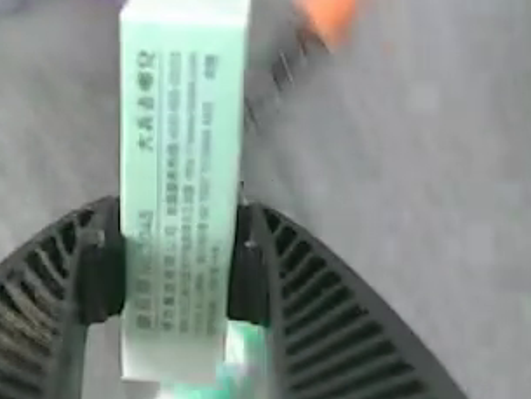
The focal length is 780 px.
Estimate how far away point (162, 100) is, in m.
0.109
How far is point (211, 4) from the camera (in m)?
0.109
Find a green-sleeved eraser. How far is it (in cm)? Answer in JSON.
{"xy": [183, 28], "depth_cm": 10.3}
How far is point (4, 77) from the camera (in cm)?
33.8
